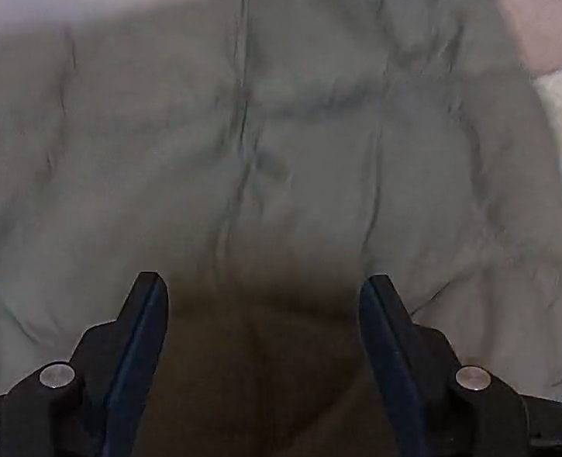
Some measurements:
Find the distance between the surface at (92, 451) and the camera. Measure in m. 0.065 meters.
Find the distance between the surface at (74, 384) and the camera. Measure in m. 0.072 meters.
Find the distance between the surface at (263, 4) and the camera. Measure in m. 0.245 meters.
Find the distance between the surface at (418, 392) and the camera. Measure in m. 0.078 meters.
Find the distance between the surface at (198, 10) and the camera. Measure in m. 0.247 meters.
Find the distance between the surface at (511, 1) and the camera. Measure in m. 0.315 meters.
